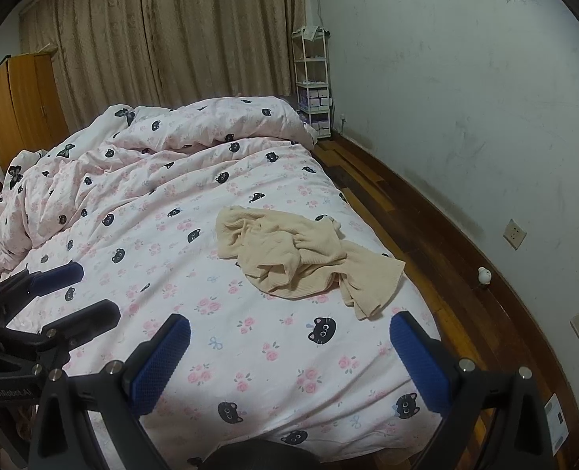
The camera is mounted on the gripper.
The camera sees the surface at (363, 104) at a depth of 1395 millimetres.
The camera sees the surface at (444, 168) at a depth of 930 millimetres.
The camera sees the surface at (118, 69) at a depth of 1289 millimetres.
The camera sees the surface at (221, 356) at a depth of 246 millimetres.
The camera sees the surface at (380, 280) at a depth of 274 millimetres.
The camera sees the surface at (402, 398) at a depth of 205 millimetres.
